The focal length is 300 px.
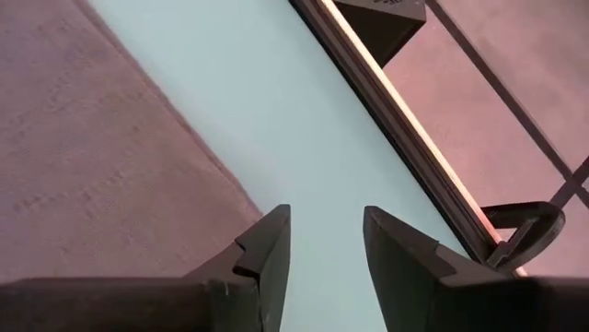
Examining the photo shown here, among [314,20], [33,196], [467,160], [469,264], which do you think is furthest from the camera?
[467,160]

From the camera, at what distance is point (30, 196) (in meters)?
0.23

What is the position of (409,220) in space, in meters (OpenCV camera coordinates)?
(0.108, 0.053, 0.290)

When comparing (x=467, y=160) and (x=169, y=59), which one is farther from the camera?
(x=467, y=160)

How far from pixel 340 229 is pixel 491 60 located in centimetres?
188.6

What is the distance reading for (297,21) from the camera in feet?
1.07

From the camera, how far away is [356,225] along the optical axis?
27.9cm

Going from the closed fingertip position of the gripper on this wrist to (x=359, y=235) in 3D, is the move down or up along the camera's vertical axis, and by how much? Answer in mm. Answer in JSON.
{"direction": "down", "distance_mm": 46}

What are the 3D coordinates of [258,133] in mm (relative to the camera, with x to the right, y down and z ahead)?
(-39, -32, 282)

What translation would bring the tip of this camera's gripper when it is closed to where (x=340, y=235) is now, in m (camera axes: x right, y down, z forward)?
(0.027, 0.045, 0.164)

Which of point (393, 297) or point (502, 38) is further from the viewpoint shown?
point (502, 38)

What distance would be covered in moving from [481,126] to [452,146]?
0.24 m

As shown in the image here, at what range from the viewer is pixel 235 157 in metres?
0.27

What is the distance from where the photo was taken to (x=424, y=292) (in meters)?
0.06

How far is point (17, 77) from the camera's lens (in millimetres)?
245

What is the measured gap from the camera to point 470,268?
0.06m

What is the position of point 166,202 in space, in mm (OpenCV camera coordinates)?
(-112, 30, 247)

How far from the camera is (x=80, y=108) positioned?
0.25 meters

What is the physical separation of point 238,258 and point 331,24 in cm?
29.9

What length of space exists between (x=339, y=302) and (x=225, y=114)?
0.20 m

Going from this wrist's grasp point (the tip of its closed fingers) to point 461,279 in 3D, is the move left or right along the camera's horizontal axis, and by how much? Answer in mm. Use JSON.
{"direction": "right", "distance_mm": 21}

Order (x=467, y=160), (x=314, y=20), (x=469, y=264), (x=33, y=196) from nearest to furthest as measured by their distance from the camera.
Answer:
1. (x=469, y=264)
2. (x=33, y=196)
3. (x=314, y=20)
4. (x=467, y=160)

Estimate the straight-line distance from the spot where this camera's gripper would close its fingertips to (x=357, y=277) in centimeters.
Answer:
18.2

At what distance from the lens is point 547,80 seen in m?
1.75

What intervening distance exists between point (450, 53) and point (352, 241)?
169.9cm
